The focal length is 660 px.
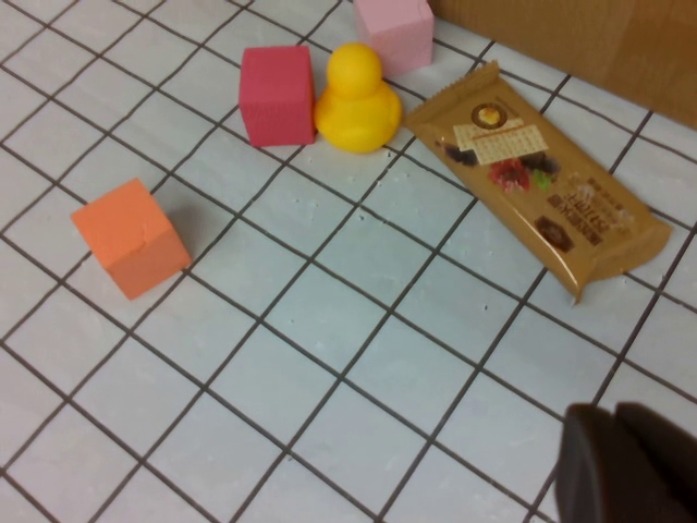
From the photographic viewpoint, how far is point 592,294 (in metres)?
0.311

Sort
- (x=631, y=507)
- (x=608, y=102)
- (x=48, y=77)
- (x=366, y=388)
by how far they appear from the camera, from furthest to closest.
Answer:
1. (x=48, y=77)
2. (x=608, y=102)
3. (x=366, y=388)
4. (x=631, y=507)

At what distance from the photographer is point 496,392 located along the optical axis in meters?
0.292

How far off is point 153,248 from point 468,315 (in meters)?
0.149

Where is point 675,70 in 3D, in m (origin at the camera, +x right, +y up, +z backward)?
(0.165, 0.103, -0.332)

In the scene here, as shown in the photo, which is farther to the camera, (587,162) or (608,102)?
(608,102)

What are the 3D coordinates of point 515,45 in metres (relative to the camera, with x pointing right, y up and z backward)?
(0.098, 0.132, -0.381)

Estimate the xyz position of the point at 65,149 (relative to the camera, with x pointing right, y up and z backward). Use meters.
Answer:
(-0.155, 0.070, -0.370)

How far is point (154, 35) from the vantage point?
0.410m

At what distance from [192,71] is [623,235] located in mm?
256

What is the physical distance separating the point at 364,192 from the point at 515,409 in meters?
0.133

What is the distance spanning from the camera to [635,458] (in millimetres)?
95

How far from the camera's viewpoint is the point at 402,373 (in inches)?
11.72

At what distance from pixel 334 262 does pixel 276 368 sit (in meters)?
0.061

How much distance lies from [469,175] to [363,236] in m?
0.061

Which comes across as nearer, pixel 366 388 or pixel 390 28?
pixel 366 388

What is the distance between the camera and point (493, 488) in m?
0.273

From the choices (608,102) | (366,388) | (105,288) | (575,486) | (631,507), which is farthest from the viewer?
(608,102)

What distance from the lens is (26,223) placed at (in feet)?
1.143

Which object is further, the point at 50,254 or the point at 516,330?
the point at 50,254

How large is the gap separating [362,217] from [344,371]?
0.273 feet

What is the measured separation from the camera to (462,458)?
0.916 feet

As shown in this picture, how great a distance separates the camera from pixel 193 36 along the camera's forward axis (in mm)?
407
